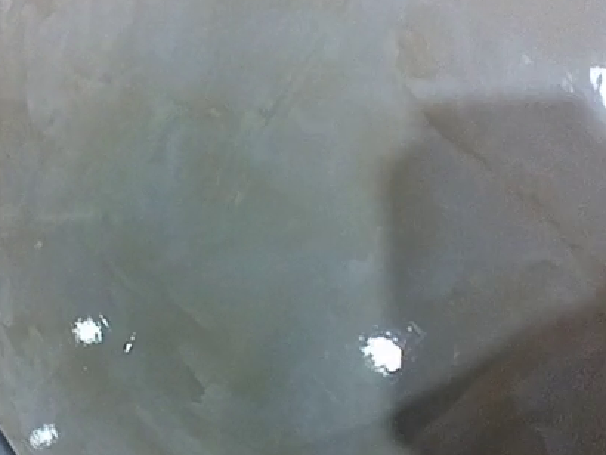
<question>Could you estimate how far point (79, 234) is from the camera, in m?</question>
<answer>Its depth is about 0.114m.</answer>
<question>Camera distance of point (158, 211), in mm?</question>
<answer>99mm, roughly.</answer>
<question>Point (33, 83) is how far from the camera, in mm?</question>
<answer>That's 118mm.</answer>
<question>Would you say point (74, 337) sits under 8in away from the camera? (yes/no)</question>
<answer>yes</answer>
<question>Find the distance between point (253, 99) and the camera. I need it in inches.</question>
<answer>Maybe 3.4in.</answer>
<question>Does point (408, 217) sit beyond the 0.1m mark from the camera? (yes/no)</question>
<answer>no</answer>
